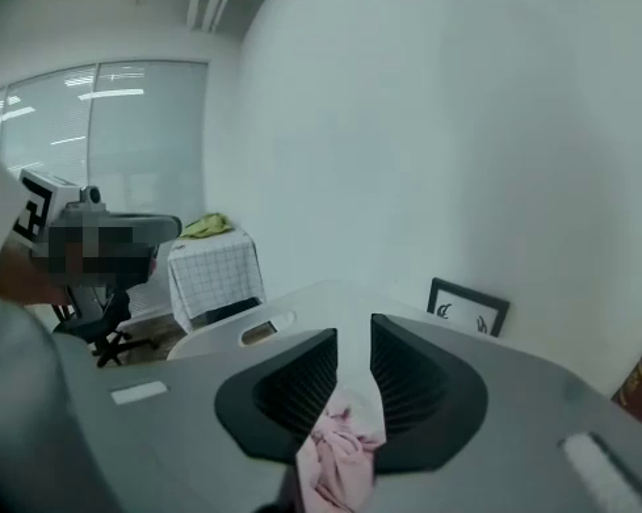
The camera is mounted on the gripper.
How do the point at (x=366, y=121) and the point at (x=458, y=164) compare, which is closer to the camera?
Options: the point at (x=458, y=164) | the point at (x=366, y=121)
the point at (x=458, y=164)
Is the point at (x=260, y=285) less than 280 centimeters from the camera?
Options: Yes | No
Yes
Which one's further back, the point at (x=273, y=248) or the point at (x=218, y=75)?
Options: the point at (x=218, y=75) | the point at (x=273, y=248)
the point at (x=218, y=75)
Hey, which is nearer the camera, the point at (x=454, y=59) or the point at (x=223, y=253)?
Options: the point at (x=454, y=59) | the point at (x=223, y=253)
the point at (x=454, y=59)
